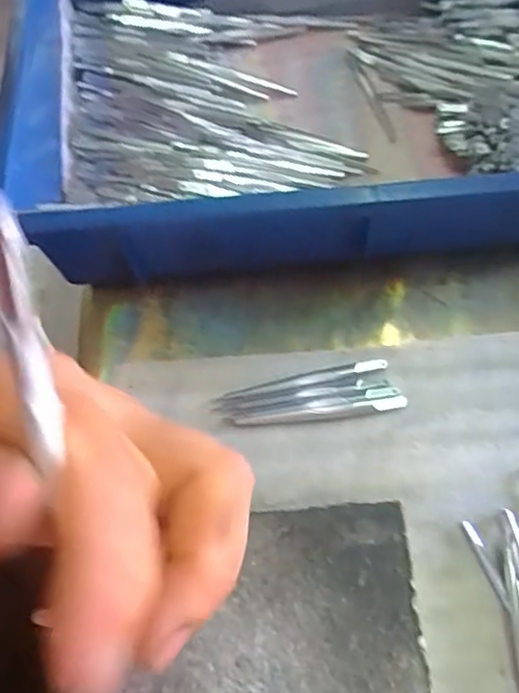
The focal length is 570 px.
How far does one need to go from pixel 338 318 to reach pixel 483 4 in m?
0.296

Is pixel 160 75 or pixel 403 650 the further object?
pixel 160 75

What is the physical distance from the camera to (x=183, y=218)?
1.120ft

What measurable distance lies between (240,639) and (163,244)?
0.231m

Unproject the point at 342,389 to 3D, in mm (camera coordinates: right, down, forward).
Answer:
(52, 28, 344)

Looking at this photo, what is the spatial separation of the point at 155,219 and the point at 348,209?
10.9 cm

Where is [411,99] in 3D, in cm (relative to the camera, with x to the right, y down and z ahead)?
(12.2, -19.0, 45.6)

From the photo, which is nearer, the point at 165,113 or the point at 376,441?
the point at 376,441

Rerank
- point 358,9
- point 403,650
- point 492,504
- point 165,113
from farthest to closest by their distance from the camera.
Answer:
point 358,9
point 165,113
point 492,504
point 403,650

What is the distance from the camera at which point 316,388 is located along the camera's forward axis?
13.64 inches

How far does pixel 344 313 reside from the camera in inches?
14.94

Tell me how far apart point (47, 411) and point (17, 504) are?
0.019 meters

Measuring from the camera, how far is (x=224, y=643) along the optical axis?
0.234 metres

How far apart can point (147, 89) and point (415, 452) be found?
33.6cm

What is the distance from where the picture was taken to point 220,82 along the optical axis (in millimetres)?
468

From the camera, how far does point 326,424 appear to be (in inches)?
13.26

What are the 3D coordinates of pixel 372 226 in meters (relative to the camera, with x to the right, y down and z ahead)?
(0.070, -0.071, 0.347)

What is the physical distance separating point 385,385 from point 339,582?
13.7cm

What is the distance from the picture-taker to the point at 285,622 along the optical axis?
23.4 centimetres

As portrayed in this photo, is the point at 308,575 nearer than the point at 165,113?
Yes

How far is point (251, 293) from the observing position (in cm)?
38.9

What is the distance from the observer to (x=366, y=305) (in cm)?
37.9

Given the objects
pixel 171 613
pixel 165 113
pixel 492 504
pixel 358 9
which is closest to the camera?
pixel 171 613
